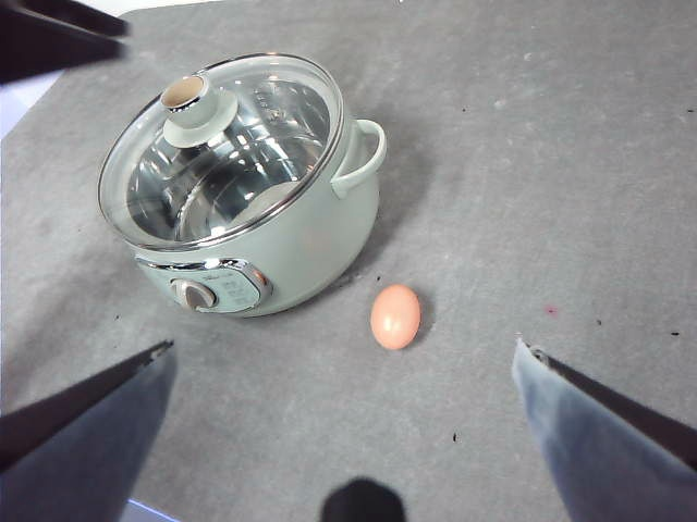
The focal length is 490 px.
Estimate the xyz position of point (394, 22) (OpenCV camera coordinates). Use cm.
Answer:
(5.4, -34.2, 70.9)

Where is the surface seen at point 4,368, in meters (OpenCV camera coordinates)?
(-0.396, 0.123, 0.552)

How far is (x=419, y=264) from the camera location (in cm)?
47.5

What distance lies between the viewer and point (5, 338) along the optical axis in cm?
57.7

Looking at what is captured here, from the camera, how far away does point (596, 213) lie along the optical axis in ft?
1.47

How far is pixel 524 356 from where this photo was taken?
0.425 ft

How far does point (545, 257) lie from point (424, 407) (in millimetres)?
172

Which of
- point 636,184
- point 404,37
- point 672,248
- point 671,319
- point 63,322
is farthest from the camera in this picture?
point 404,37

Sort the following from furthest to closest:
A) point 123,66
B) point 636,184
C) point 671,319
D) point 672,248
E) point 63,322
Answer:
point 123,66 → point 63,322 → point 636,184 → point 672,248 → point 671,319

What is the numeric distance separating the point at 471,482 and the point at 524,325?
0.13 metres

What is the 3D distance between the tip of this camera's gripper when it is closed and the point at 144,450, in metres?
0.05

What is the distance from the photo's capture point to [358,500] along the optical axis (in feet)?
1.22

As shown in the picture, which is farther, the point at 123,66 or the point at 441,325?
the point at 123,66

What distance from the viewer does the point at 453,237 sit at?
48.1cm

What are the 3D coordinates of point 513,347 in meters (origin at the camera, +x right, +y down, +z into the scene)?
(0.129, 0.073, 0.405)

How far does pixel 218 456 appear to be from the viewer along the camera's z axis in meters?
0.43

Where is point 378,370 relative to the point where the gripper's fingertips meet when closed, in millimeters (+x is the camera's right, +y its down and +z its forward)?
(17, 68, 305)

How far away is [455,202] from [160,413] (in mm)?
424

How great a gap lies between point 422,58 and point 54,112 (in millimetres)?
639

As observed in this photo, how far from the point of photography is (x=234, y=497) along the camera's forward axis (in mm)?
403

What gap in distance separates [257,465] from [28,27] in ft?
1.13

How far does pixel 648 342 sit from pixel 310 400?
0.904ft

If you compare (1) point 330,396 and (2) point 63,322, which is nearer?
(1) point 330,396

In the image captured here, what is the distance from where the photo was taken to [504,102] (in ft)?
1.83

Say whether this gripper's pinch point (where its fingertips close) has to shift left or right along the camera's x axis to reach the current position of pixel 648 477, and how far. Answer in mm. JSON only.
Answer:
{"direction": "right", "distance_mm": 49}

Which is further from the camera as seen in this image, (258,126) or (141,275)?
(141,275)

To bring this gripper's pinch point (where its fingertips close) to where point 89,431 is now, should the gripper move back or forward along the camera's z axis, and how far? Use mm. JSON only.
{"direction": "back", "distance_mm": 34}
